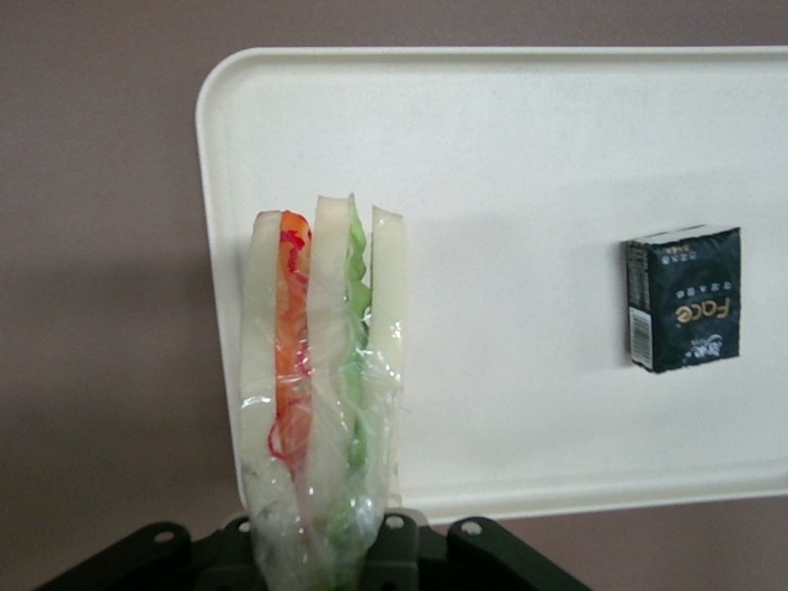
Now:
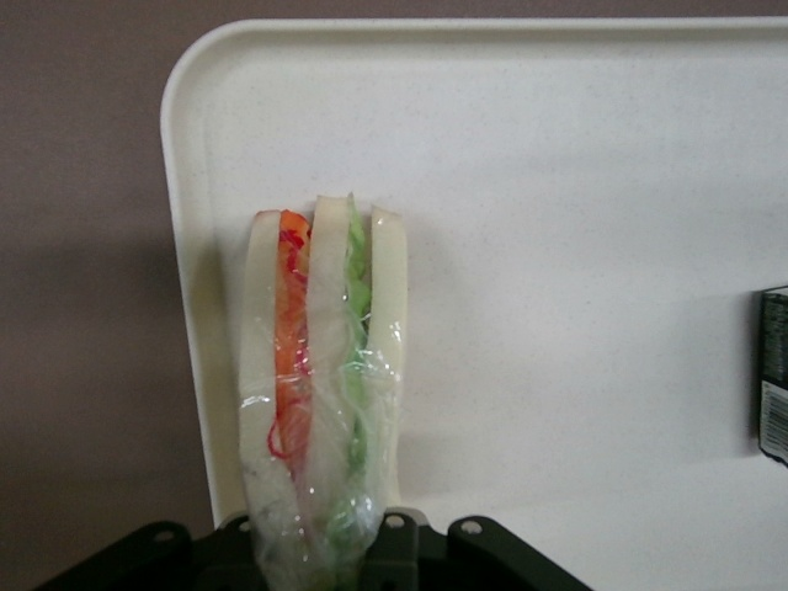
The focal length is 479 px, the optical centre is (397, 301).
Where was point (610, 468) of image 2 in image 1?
[521, 374]
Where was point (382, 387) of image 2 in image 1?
moved
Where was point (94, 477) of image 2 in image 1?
[142, 376]
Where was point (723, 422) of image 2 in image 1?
[604, 340]
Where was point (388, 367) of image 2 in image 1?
moved
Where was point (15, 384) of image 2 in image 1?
[88, 306]
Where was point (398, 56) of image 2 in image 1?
[359, 71]
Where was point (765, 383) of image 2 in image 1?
[631, 309]
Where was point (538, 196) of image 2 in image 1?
[460, 170]
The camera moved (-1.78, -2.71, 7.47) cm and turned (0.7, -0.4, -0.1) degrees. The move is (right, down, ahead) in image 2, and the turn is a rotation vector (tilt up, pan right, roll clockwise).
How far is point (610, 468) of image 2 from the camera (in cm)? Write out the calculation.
In image 1: (521, 374)
Lens distortion: small
Corrected for the turn = (521, 374) rotated by (-0.7, 0.4, 0.1) degrees = (525, 380)
Parallax in y = 380 - 468 = -88 px
Pixels from centre = 380 - 301 = 79 px
Depth = (focal length * move down - pixels from centre * move ahead) / parallax = (479 * (-2.71) - 79 * 7.47) / (-88) = (-1298.09 - 590.13) / (-88) = -1888.22 / (-88) = 21.5 cm
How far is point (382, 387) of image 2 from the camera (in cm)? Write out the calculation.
In image 1: it moved, so can't triangulate
Estimated depth: about 13.7 cm
